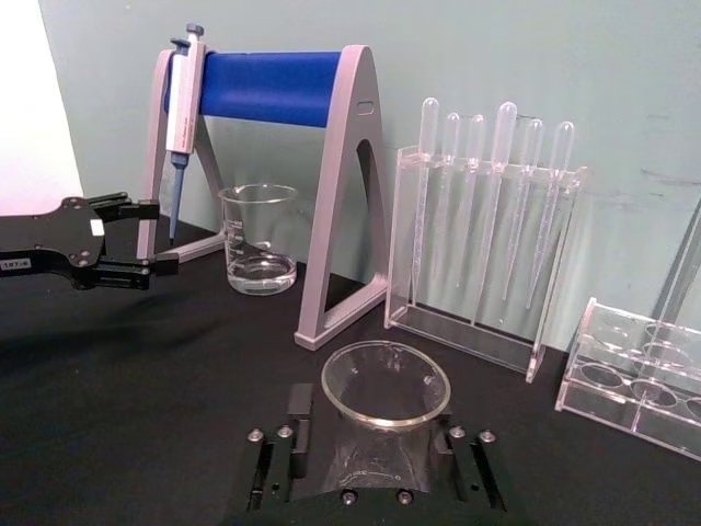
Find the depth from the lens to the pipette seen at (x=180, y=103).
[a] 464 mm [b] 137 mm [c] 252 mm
a
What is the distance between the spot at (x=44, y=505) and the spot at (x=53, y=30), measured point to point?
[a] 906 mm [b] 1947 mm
a
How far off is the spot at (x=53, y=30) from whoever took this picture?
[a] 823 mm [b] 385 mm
a
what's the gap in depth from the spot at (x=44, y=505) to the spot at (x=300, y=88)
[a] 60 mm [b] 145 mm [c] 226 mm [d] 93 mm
b
